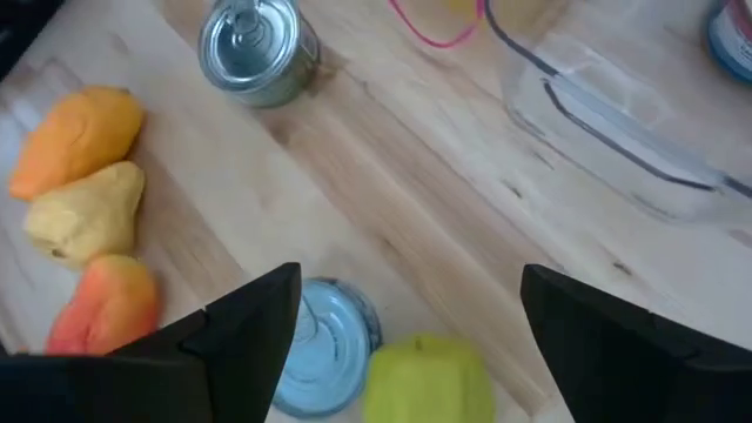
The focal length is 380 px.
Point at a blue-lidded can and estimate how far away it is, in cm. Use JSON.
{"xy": [730, 22], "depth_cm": 20.0}
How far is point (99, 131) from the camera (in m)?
0.301
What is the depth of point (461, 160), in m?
0.260
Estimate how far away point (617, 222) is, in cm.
23.0
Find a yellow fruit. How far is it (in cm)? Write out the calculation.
Pixel: (429, 381)
Opposite edges: (368, 378), (489, 378)
Size in pixels = 489 - 368 = 121 px
Actual size ~ 6.4 cm
Depth = focal length * actual size / size in pixels = 380 * 6.4 / 121 = 20.1 cm
